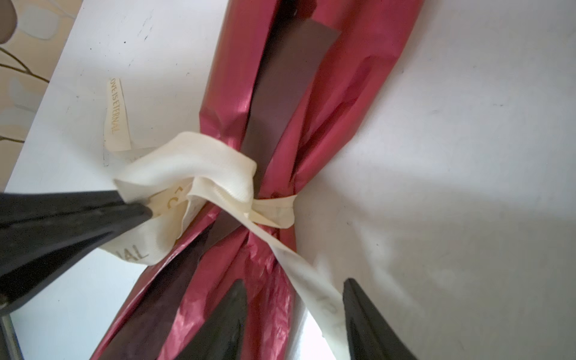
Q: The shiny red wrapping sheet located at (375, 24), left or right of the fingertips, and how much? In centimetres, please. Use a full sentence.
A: Taken left-right from the claw, the shiny red wrapping sheet located at (375, 24) is located 4.5 centimetres to the right.
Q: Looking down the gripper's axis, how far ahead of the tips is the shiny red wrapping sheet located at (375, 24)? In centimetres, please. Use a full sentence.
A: Looking down the gripper's axis, the fingertips are behind the shiny red wrapping sheet located at (375, 24) by 7.0 centimetres.
